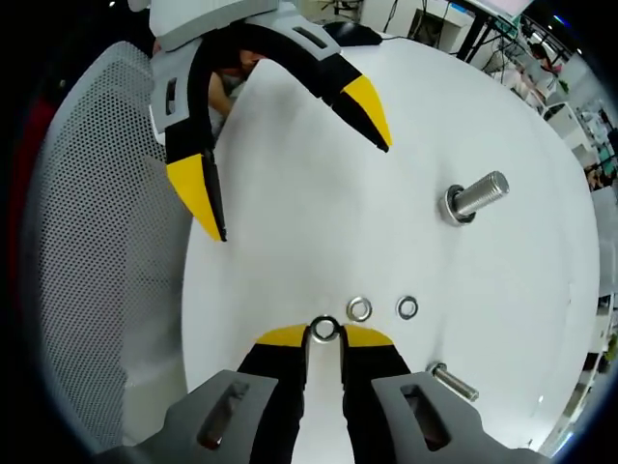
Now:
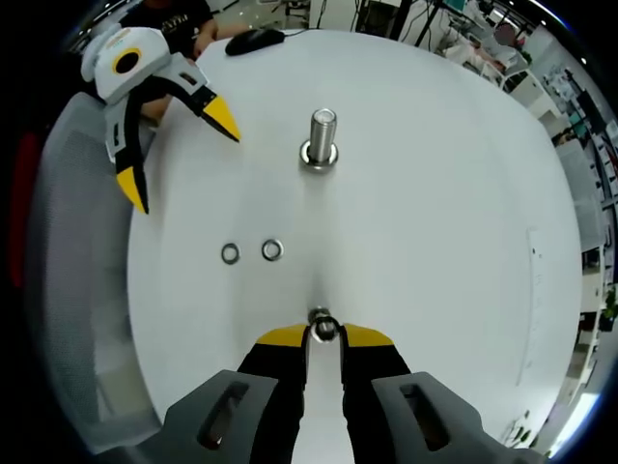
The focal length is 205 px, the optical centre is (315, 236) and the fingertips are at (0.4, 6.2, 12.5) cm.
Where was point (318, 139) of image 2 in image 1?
[472, 196]
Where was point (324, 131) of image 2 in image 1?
[491, 195]
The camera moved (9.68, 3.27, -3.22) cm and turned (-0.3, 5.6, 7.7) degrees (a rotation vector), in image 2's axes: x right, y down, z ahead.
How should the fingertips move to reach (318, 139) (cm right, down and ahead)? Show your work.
In image 1: (472, 196)
Lens distortion: too large to triangulate
Depth by eye ≈ 14.7 cm
Right of the camera ≈ 0.2 cm
Down from the camera ≈ -7.6 cm
From the fingertips = (right, down, depth) - fingertips = (0.2, -7.6, 14.7) - (0.4, 6.2, 12.5) = (-0.2, -13.8, 2.2) cm
Between the fingers? no
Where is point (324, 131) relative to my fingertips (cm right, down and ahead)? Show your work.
In image 1: (491, 195)
Lens distortion: too large to triangulate
Depth by eye ≈ 13.5 cm
Right of the camera ≈ 0.7 cm
Down from the camera ≈ -7.6 cm
From the fingertips = (right, down, depth) - fingertips = (0.7, -7.6, 13.5) - (0.4, 6.2, 12.5) = (0.3, -13.8, 1.0) cm
Between the fingers? no
